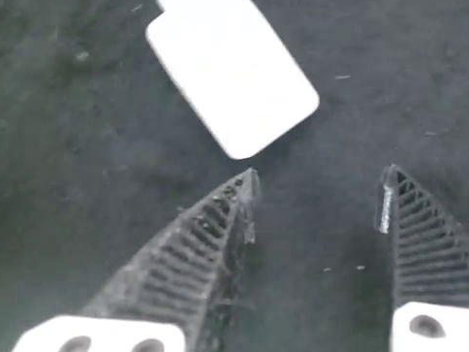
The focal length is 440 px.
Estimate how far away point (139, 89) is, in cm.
14.4
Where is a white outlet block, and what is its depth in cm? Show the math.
Position in the image: (232, 76)
Edge pixels: (181, 92), (271, 27)
Span in pixels = √((271 - 181)² + (92 - 27)²) = 111 px
True span ≈ 3.3 cm
Depth = focal length × true span / span in pixels = 440 × 3.3 / 111 = 13.1 cm
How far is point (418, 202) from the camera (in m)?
0.11
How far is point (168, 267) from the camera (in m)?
0.09
